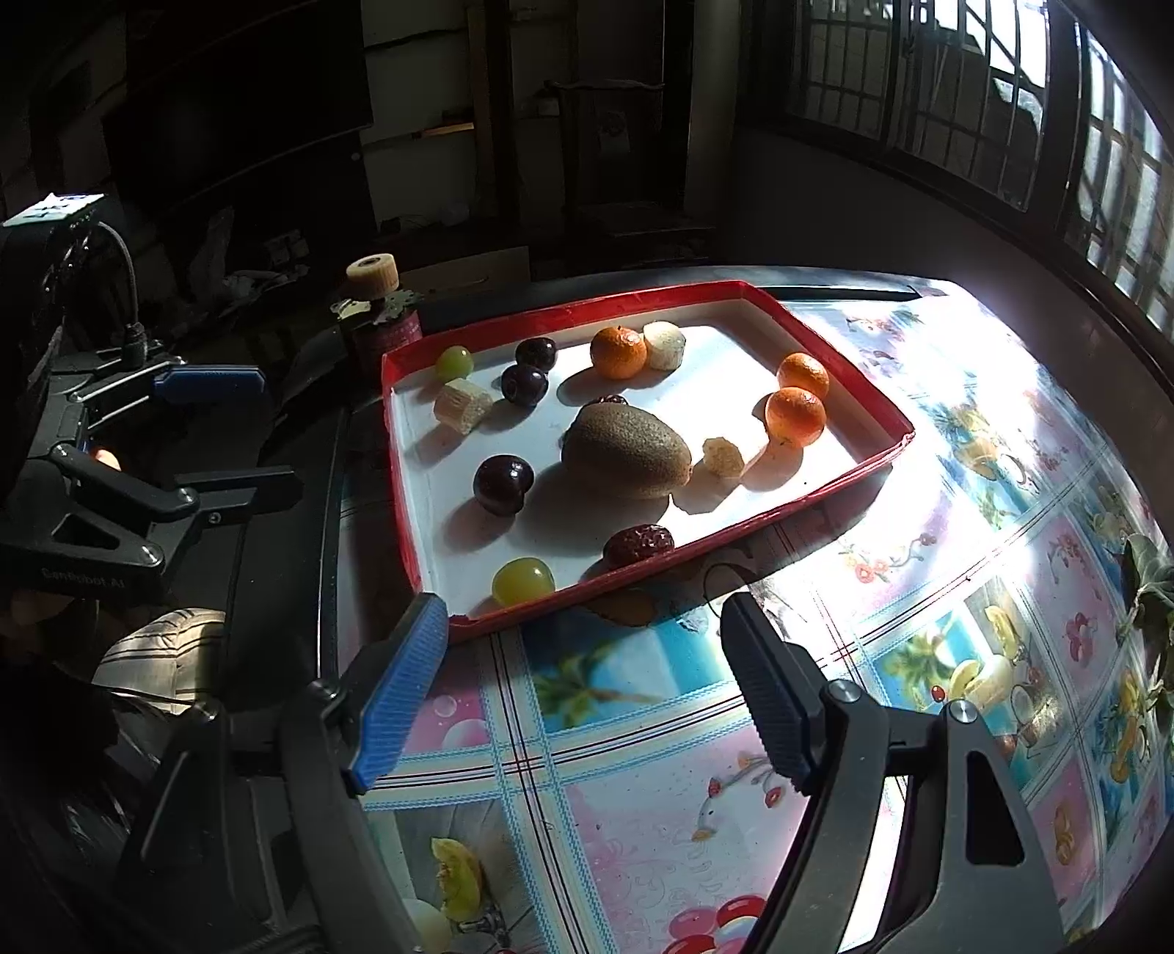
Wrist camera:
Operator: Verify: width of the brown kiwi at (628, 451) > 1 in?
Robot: Yep.
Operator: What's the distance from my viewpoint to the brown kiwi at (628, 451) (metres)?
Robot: About 0.201 m.
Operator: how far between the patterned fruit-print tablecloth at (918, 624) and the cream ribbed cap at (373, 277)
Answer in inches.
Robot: About 14.4 in.
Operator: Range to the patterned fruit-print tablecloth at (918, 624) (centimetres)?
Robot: About 17.4 cm.
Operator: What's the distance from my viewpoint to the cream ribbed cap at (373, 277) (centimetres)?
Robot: About 23.6 cm.
